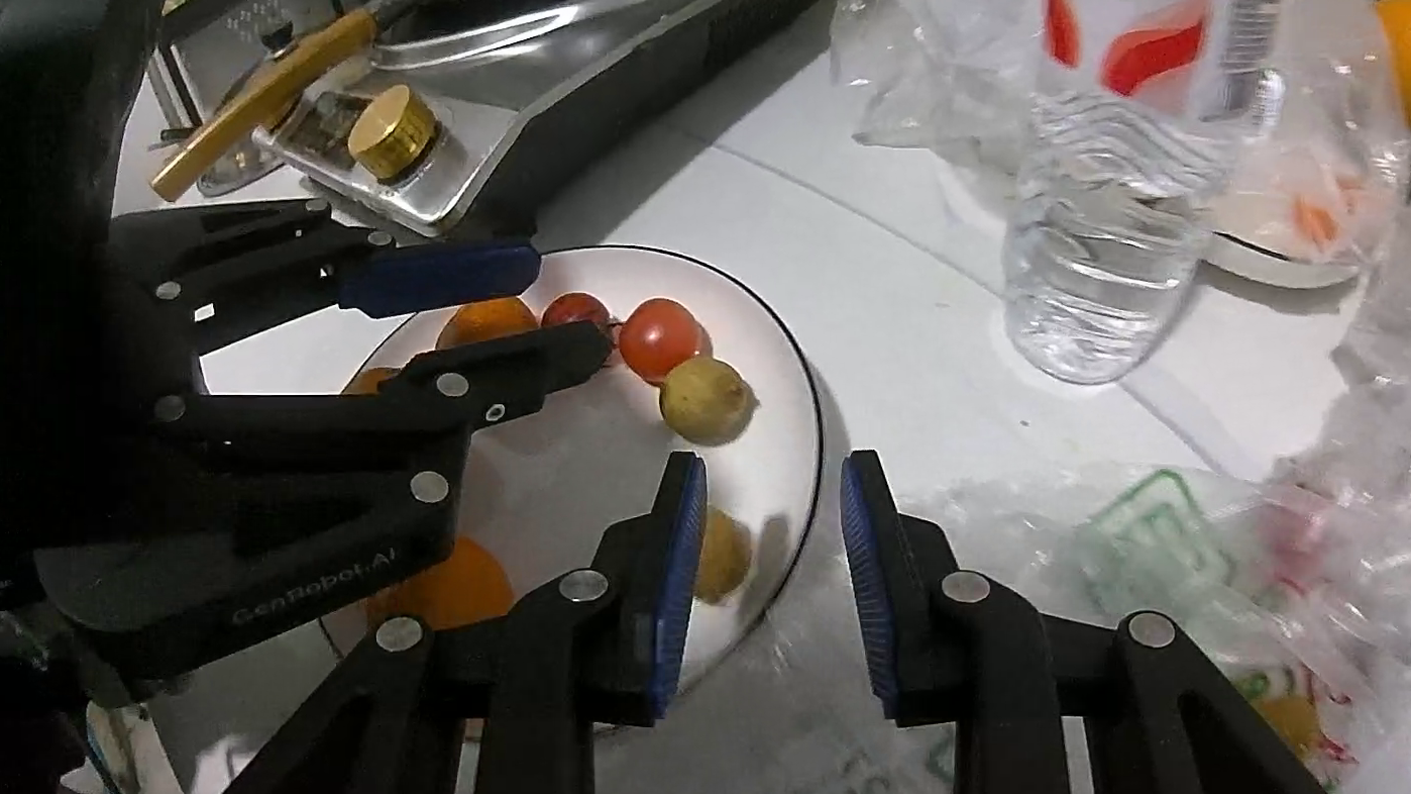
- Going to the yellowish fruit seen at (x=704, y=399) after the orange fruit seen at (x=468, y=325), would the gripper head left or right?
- Right
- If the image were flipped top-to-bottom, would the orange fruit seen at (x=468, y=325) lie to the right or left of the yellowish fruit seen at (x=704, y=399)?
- Left
